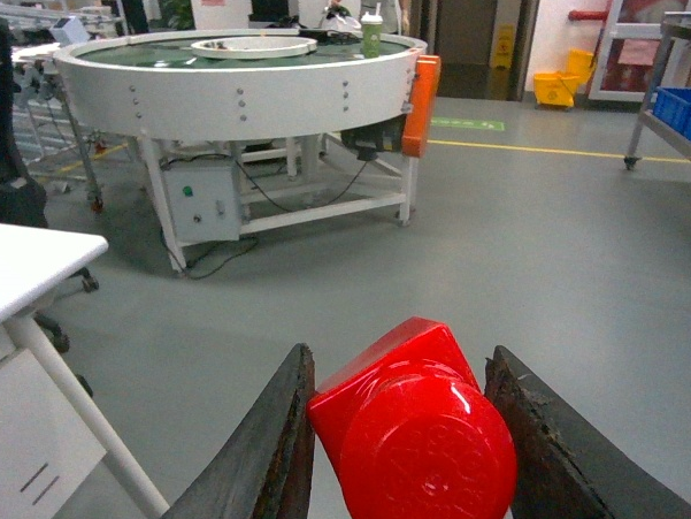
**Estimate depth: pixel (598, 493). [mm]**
61 mm.

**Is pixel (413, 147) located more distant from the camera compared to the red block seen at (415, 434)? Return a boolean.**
True

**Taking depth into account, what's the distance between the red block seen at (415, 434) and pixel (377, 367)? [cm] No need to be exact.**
2 cm.

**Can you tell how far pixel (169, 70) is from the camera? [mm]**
1557 mm.

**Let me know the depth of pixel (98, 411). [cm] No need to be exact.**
85 cm.

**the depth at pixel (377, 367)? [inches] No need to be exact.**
3 in.

